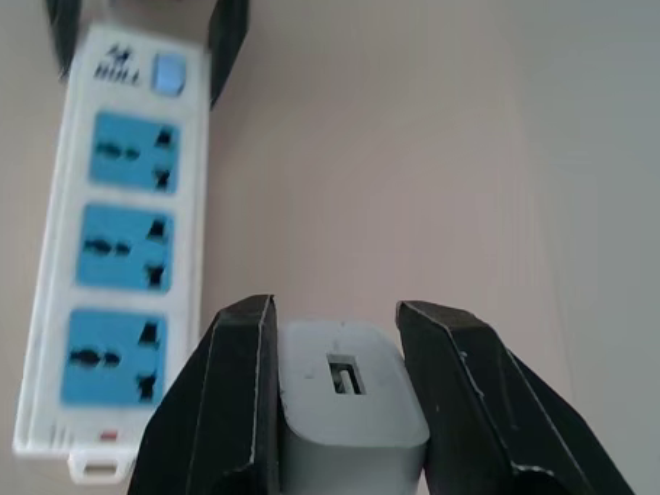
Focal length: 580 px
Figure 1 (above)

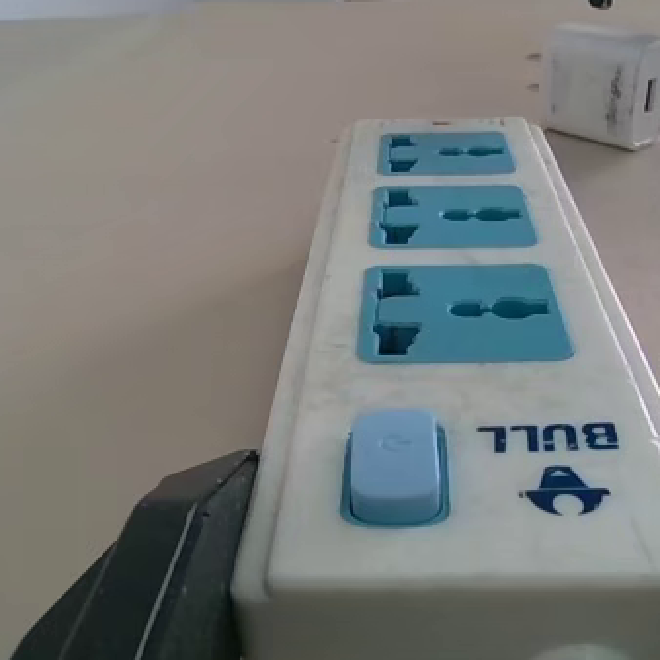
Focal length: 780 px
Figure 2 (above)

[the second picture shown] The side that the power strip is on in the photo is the right.
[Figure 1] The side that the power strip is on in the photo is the left.
